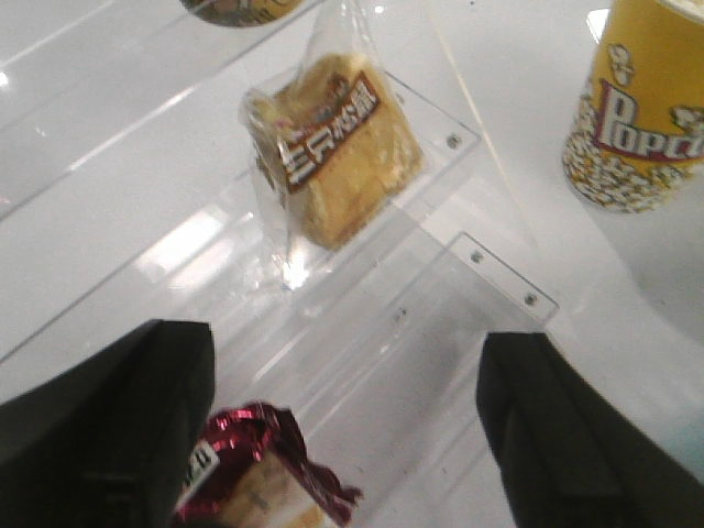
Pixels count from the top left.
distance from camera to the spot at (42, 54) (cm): 53
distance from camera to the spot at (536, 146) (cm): 45
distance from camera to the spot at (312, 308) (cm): 38
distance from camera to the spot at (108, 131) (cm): 48
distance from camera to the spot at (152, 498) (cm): 8
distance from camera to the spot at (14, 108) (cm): 49
